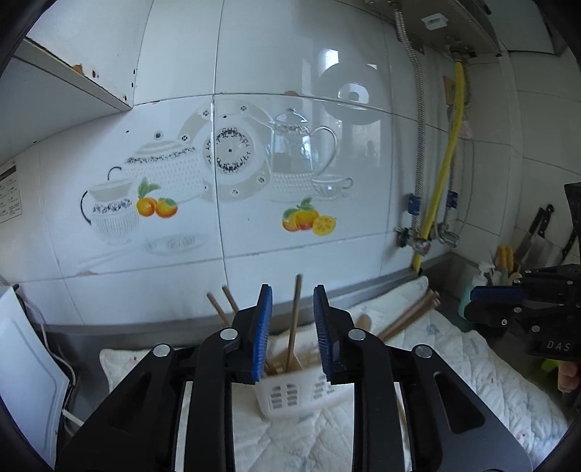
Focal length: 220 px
(1) Figure out whether the surface at (252,418) or the surface at (156,340) is nearer the camera.
Solution: The surface at (252,418).
(2) Give me the difference in range between the surface at (447,239) and the surface at (325,219), the first being farther.
Solution: 3.0 in.
(3) Depth to the surface at (329,173), please.
Solution: 14.2 in.
(4) need distance the surface at (447,239) to the surface at (252,418)
Solution: 22.4 in.
(5) How far is the surface at (156,340) located from the surface at (327,225)?
Solution: 14.9 in.
(6) What depth does the camera see the surface at (358,221) at?
Solution: 16.3 in.
